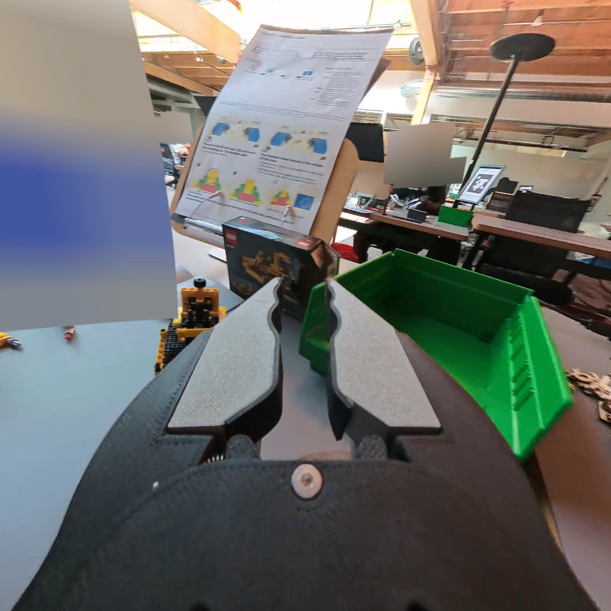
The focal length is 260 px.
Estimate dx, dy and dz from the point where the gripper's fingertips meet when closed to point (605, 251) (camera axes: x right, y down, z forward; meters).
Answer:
(1.447, -0.248, 1.083)

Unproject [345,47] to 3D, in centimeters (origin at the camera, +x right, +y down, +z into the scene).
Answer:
(7.5, -47.9, 47.6)

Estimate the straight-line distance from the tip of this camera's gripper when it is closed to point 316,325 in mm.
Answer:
139

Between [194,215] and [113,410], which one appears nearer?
[113,410]

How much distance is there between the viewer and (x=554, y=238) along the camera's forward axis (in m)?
1.354

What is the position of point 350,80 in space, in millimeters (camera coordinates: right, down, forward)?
(79, -391, 446)

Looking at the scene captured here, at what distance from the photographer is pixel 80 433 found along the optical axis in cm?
20.2

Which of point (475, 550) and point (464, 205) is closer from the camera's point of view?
point (475, 550)

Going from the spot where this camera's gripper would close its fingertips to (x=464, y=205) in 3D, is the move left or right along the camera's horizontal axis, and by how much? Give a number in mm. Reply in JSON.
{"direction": "right", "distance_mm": 1711}

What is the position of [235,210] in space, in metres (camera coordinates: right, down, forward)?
(-0.127, -0.173, 0.468)

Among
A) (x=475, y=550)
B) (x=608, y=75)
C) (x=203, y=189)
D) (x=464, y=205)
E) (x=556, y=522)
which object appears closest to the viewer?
(x=475, y=550)

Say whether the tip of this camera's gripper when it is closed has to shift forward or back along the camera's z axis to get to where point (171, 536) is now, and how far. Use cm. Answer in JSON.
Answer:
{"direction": "back", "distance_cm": 11.0}

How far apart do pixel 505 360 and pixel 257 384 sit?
1.158 ft

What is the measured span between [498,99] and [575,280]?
66.04 inches

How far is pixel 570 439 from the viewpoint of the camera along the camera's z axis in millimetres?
241

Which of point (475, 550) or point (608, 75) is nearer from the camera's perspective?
point (475, 550)

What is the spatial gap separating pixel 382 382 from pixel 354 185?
6.239 feet

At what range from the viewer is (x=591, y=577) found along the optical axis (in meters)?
0.153

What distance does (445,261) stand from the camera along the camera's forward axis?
2.075 metres

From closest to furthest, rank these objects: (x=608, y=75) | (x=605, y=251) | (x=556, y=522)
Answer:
(x=556, y=522) → (x=605, y=251) → (x=608, y=75)

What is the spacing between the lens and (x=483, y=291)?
0.410 meters

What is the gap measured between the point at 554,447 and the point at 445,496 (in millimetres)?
286

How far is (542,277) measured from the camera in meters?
1.885

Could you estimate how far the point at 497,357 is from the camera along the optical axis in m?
0.350

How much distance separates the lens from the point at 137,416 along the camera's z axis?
65 mm

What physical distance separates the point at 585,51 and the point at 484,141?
4208 mm

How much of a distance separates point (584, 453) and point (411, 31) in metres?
6.658
